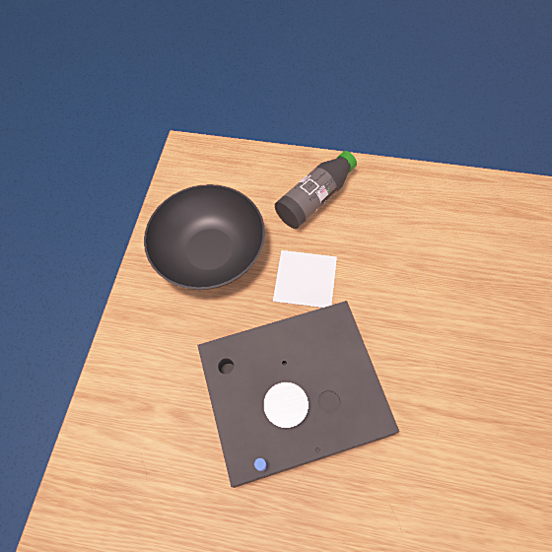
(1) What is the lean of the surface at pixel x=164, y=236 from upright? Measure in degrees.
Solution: 44°
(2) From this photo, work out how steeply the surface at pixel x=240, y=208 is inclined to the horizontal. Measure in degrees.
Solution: 54°
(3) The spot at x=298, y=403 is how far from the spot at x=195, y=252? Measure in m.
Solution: 0.27 m
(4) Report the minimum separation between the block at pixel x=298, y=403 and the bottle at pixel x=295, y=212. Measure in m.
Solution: 0.13 m
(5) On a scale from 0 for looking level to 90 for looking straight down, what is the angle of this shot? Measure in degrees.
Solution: 64°
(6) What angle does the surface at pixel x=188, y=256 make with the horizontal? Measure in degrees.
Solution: 2°
